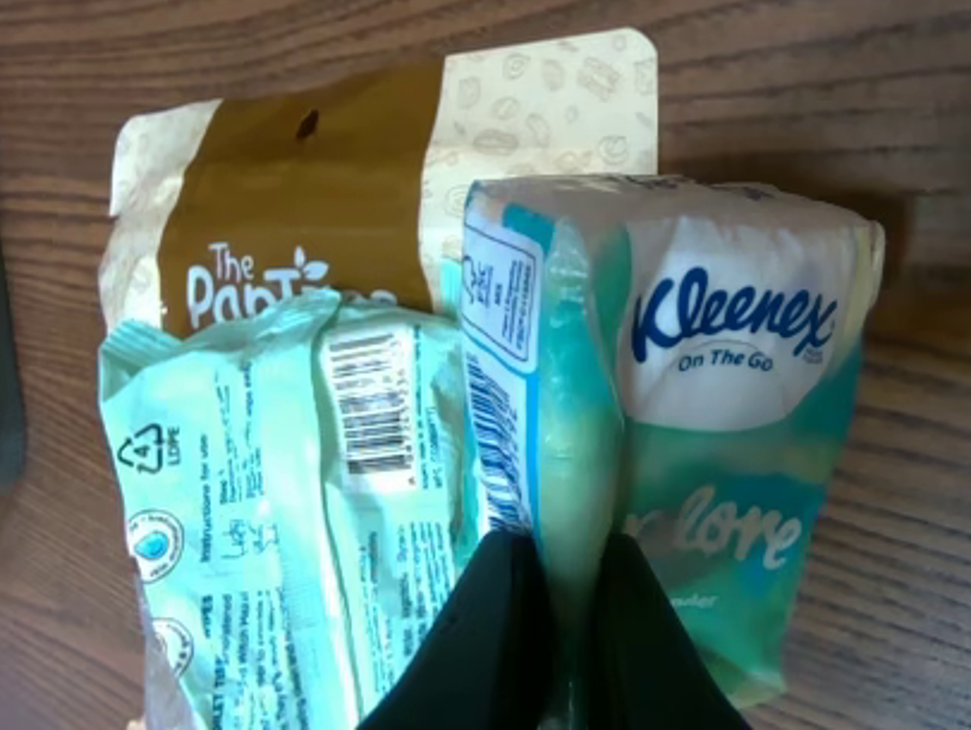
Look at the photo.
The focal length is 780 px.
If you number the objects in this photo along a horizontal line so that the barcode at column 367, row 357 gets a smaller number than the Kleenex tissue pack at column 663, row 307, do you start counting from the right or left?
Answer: left
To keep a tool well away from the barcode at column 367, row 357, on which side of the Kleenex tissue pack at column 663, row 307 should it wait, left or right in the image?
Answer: right
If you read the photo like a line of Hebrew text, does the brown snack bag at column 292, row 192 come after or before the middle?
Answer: after
